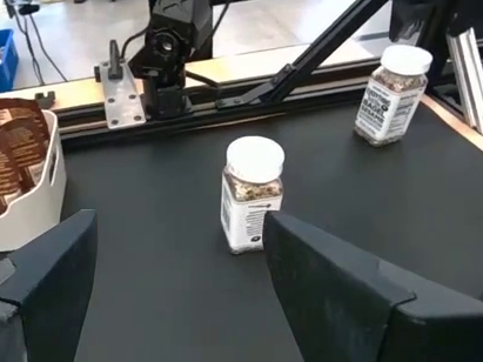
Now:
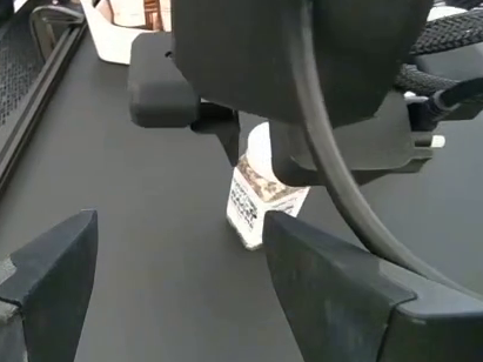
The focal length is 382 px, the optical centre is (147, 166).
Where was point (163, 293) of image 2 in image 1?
out of view
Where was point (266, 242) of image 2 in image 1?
on the gripper
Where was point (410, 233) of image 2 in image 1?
out of view
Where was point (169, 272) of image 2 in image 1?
out of view
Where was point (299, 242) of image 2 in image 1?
on the gripper
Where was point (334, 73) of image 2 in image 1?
moved
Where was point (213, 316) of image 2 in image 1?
out of view
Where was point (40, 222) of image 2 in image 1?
out of view
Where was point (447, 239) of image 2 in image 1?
out of view
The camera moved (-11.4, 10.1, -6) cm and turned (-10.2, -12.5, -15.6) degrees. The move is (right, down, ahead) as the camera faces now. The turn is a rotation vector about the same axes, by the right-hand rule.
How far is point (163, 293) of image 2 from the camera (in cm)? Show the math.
In image 1: out of view, so can't triangulate
Depth ~ 30.6 cm
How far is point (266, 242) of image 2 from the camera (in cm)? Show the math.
In image 1: it moves with the camera, so can't triangulate
Depth ~ 10.8 cm
